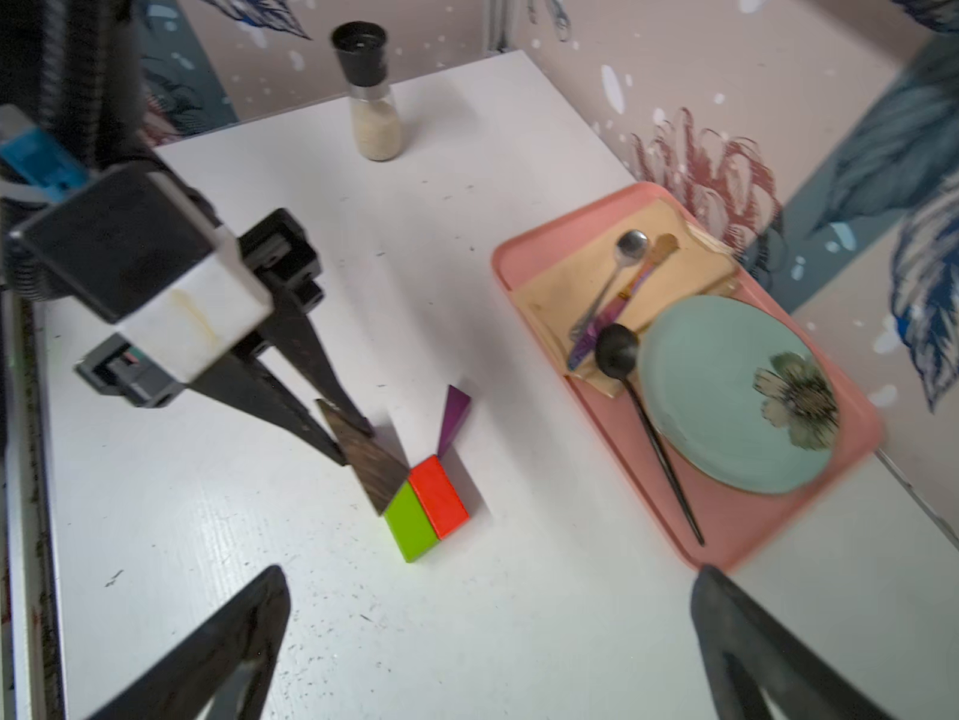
how far is the teal plate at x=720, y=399 away from the gripper tips
Measure in centimetres.
Answer:
39.3 centimetres
Is the pink tray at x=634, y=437 positioned to the left or right of the gripper in this frame?
Answer:
right
Distance the end effector must still advance to draw even with the pink tray (centimetres)?
Answer:
26.3 centimetres
